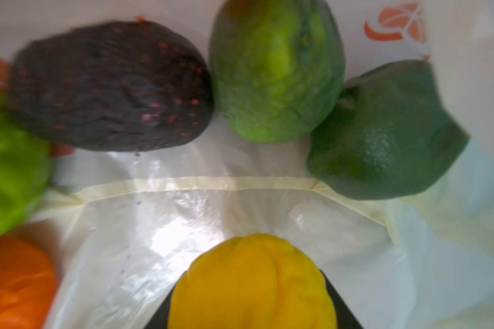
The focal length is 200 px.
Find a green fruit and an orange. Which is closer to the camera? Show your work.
Green fruit: at (277, 53), depth ~ 5.9 cm
Orange: at (31, 277), depth ~ 10.6 cm
Depths: 5.9 < 10.6
Closer: green fruit
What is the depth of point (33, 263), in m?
0.110
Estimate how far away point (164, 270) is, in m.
0.141
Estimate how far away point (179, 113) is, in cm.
8.1
